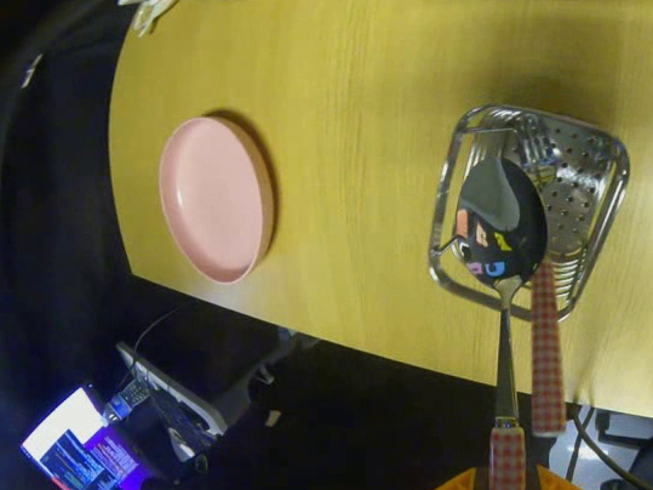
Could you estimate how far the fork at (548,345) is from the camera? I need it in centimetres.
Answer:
roughly 11.2cm
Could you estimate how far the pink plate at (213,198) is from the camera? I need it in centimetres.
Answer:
roughly 47.0cm
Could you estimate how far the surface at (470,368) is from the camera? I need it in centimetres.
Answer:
roughly 32.7cm
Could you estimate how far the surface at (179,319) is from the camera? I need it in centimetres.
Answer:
roughly 122.9cm
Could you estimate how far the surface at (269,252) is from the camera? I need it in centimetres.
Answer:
roughly 44.3cm
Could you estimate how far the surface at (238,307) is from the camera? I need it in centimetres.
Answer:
roughly 54.3cm
